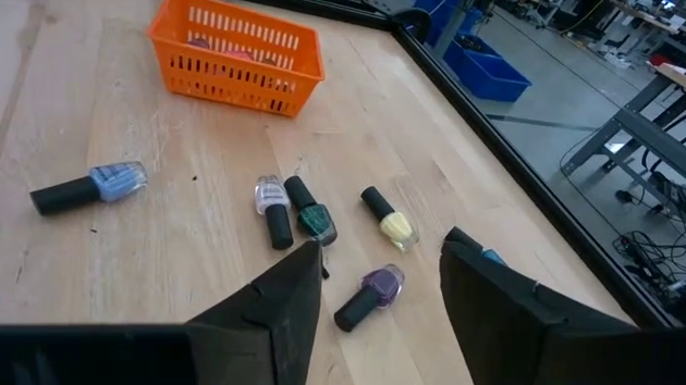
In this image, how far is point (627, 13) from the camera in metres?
4.448

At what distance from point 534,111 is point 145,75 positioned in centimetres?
337.2

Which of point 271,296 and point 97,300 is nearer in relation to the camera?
point 271,296

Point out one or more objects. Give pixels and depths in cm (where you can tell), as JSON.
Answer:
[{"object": "yellow bottle", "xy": [387, 218], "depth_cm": 29.2}, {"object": "purple bottle", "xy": [370, 295], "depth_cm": 23.4}, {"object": "clear bottle", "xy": [272, 209]}, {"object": "green bottle", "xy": [311, 211], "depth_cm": 26.7}, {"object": "pale blue bottle", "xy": [90, 188], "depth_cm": 22.0}]

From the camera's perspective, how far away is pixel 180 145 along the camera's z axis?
0.946 feet

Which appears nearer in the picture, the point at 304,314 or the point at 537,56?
the point at 304,314

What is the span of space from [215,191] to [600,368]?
0.845 feet

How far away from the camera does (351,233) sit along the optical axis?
28.6 centimetres

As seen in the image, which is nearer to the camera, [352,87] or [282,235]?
[282,235]

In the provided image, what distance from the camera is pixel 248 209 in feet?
0.876

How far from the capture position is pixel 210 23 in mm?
371

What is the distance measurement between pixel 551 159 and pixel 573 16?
11.723 ft

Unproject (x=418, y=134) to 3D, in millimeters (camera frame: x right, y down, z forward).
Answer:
(93, -72, 434)

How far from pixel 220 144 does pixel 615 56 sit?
5.949 meters

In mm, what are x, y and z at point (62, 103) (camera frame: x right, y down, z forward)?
(-220, -70, 276)

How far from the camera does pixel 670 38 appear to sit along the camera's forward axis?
4.235m

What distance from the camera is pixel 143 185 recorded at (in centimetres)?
24.9

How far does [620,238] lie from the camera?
6.992 feet
